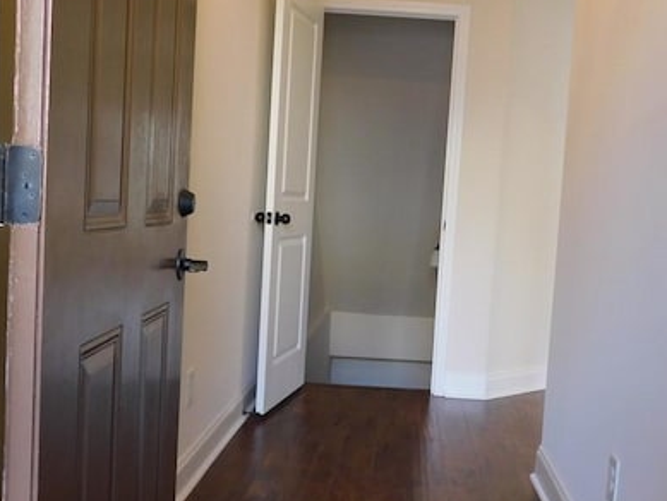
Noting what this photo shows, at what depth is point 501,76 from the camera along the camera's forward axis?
388 cm

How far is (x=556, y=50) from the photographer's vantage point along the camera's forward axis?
4103 millimetres

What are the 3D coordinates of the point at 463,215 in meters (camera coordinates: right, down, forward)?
(0.74, -0.20, 3.93)

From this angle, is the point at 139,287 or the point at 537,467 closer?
the point at 139,287

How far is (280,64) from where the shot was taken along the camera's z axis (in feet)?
11.1

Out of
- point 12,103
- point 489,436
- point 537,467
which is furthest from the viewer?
point 489,436

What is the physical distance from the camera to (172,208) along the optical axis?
1.58m

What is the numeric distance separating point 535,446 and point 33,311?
2.76 metres

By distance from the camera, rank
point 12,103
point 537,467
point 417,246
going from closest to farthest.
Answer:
1. point 12,103
2. point 537,467
3. point 417,246

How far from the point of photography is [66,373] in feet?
3.46

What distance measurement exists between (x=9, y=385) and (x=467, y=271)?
3.20m

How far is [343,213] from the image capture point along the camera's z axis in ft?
18.1

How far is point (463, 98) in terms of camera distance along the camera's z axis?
388 cm

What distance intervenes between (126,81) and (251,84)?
2.06 m

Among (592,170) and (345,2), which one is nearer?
(592,170)

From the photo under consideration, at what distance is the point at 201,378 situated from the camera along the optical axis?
2678 mm

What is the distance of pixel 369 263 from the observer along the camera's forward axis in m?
5.49

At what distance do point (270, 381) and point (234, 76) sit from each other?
149 cm

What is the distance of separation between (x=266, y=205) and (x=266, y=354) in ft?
2.36

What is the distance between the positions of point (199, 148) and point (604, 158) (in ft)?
4.40

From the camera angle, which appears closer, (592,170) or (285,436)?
(592,170)

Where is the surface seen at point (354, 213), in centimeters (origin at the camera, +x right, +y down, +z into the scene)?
(17, -28, 548)

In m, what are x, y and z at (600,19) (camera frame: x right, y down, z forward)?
(0.87, -0.75, 2.23)
